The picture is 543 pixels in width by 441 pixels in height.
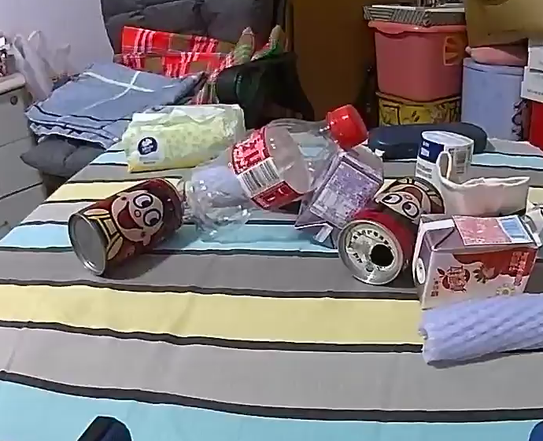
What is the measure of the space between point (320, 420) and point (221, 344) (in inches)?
3.17

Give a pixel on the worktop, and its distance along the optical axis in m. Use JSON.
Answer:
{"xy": [259, 406], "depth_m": 0.229}

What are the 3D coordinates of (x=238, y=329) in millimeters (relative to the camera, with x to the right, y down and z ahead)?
(-20, 65, 284)

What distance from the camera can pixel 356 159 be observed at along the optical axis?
1.110 ft

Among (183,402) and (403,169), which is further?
(403,169)

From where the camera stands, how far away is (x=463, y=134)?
1.742ft

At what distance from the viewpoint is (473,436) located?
0.644ft

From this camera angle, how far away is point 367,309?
11.55 inches

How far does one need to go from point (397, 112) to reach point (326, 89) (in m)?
0.19

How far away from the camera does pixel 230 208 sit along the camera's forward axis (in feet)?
1.29

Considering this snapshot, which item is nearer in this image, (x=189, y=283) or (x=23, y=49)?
(x=189, y=283)

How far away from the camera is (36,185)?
3.952 ft

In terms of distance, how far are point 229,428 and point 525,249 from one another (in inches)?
7.80

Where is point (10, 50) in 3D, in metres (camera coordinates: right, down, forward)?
(-0.792, -0.528, 1.247)

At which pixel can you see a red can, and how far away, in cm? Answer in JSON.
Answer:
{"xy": [125, 221], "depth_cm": 34.5}

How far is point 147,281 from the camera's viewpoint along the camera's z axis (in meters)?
0.34

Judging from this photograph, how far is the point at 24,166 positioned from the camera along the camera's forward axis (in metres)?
1.17

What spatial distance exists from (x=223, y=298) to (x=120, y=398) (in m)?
0.10

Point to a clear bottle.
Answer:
(276, 170)

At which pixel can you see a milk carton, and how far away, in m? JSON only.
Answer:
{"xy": [476, 257], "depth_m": 0.265}

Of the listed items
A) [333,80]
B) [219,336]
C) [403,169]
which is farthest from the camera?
[333,80]
